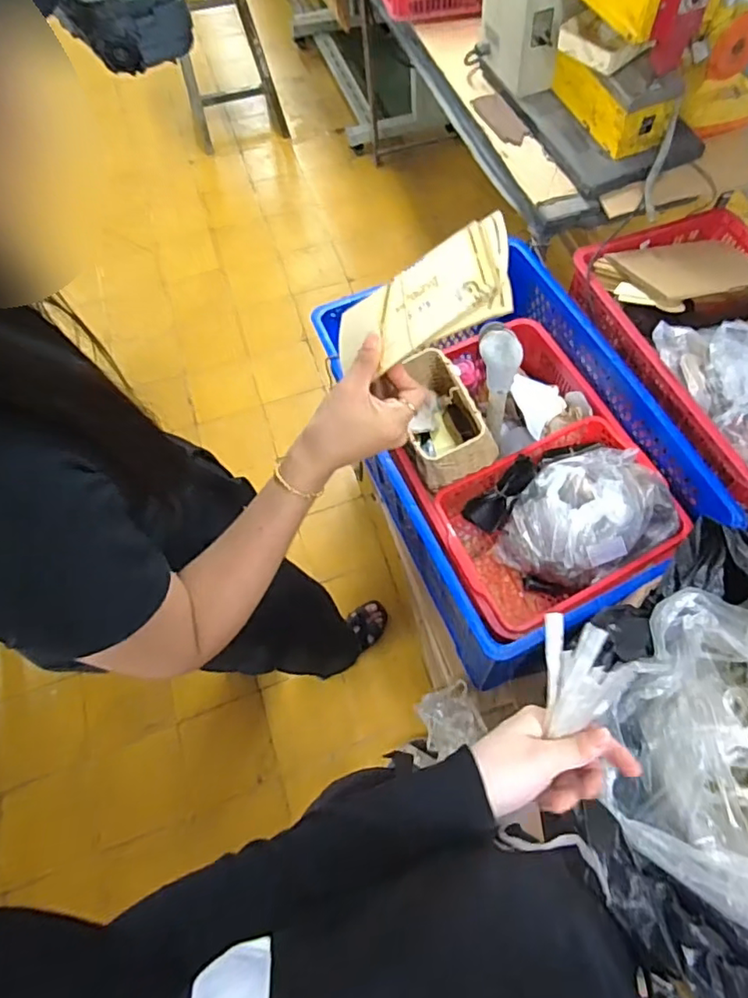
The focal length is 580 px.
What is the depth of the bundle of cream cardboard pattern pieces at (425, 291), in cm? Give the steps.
Opposite edges: (338, 339), (509, 259)
Physical size ≈ 15.6 cm
Size in pixels = √((509 - 338)² + (339 - 259)²) = 189 px
Depth = focal length × physical size / size in pixels = 580 × 15.6 / 189 = 47.9 cm
